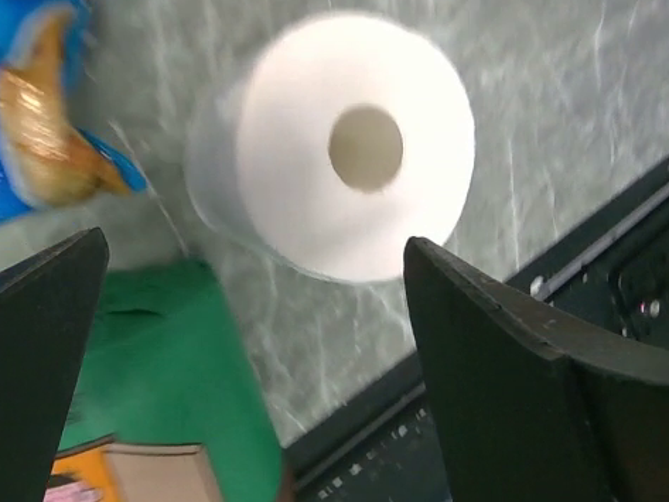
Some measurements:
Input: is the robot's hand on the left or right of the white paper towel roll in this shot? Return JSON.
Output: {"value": "left"}
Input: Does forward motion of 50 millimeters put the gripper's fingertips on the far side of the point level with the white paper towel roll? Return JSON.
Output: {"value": false}
